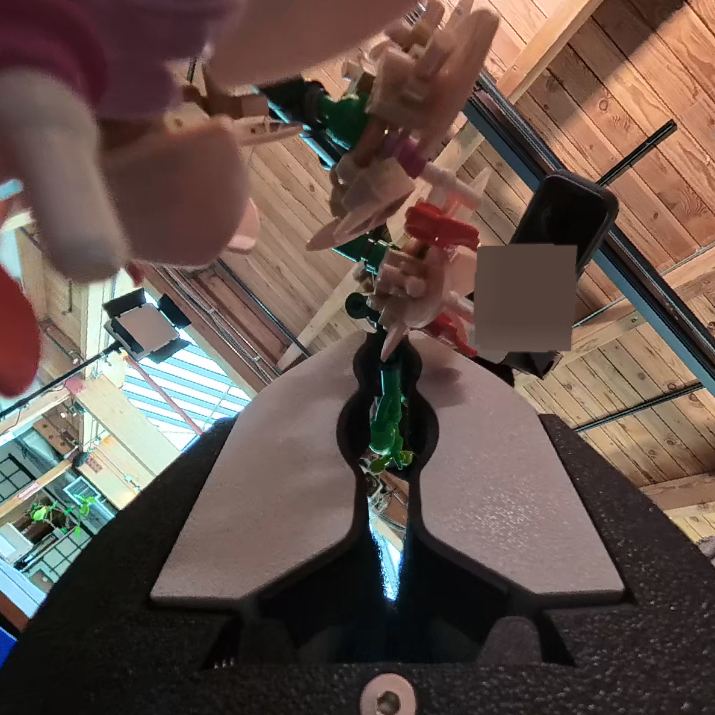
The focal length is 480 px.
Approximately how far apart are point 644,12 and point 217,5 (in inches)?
103.74

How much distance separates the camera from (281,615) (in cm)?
6.5

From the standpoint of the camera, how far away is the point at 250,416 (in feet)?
0.318

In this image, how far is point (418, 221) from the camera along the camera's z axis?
91 millimetres

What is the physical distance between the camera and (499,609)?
6.3cm

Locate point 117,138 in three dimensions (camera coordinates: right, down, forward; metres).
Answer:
(-0.029, -0.027, 0.064)

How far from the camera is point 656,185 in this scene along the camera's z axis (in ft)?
7.372

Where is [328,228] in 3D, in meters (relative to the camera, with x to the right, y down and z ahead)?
(-0.005, -0.024, 0.091)

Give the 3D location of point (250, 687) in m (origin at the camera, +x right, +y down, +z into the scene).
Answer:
(-0.011, 0.035, 0.051)

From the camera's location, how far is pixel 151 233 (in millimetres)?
70

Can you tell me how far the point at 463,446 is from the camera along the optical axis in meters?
0.086

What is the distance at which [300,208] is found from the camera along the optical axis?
146.63 inches

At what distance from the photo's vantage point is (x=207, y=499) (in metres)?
0.079
